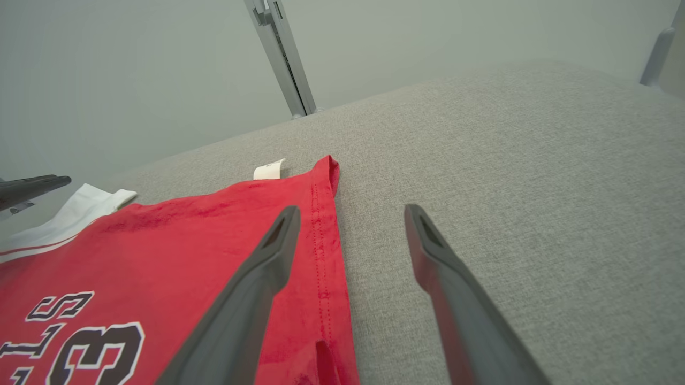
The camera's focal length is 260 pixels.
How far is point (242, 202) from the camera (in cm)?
24.9
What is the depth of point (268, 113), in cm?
76.3
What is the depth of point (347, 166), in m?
0.263
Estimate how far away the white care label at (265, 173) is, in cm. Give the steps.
Real size: about 2.9 cm
Edges: (253, 178), (279, 168)
Size in pixels = sqrt((279 - 253)^2 + (178 - 168)^2) = 28 px
Distance from the camera = focal length * real size / size in pixels = 260 * 2.9 / 28 = 26.9 cm
